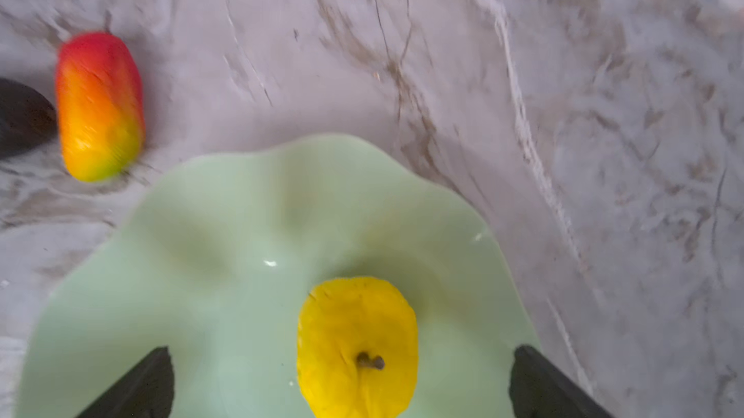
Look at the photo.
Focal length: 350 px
If a sheet were pulled sideways across the picture so it covered the red-orange-yellow fruit seen at <99, 84> before the yellow fruit seen at <356, 330>, which side would it come from, left or right?
a: left
b: right
=> a
Turn this picture upside down. Is the red-orange-yellow fruit seen at <99, 84> then on the left or right of the yellow fruit seen at <356, 330>?
a: left
b: right
=> b
